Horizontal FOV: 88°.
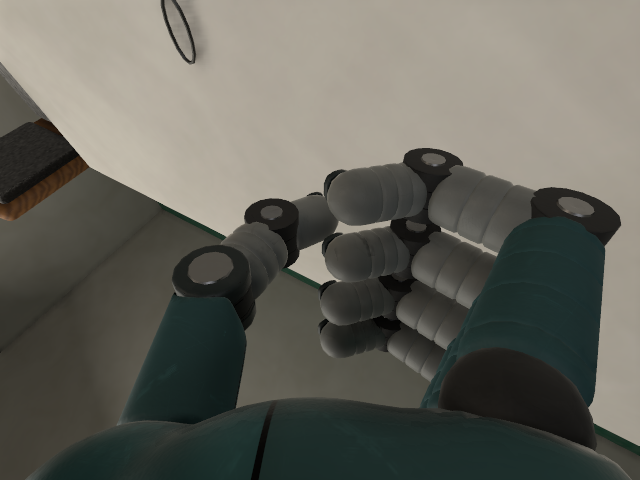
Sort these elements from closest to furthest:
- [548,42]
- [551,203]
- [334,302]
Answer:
1. [551,203]
2. [334,302]
3. [548,42]

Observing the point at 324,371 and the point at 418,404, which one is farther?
the point at 324,371

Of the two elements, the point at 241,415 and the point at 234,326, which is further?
the point at 234,326

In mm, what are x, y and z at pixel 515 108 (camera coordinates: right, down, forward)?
(155, -104, 262)

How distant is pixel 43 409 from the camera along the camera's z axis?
8.083 ft

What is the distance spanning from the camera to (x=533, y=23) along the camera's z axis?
8.60 inches

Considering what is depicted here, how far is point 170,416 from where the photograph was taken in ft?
0.223

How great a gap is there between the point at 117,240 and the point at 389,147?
361.9cm

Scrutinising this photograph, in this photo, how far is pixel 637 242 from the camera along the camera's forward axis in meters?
0.287

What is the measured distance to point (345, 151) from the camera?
0.400 m

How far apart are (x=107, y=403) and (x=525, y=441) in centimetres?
311.8

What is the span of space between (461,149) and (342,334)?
255 mm

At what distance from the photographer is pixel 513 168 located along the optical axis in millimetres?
299

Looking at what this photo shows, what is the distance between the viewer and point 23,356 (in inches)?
107.80

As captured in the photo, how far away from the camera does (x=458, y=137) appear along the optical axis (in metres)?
0.306

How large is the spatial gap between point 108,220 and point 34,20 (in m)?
2.980

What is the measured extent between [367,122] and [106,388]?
3.001 meters

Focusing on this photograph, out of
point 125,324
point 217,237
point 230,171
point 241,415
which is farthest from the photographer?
point 217,237

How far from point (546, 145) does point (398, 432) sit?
30.9 cm

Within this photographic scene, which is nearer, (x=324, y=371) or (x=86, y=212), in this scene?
(x=324, y=371)

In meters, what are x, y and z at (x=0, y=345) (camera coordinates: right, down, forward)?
(-2.666, 0.880, 2.761)

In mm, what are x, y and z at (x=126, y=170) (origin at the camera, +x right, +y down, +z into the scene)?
(-539, -193, 921)

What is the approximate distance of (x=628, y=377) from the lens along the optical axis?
418 millimetres
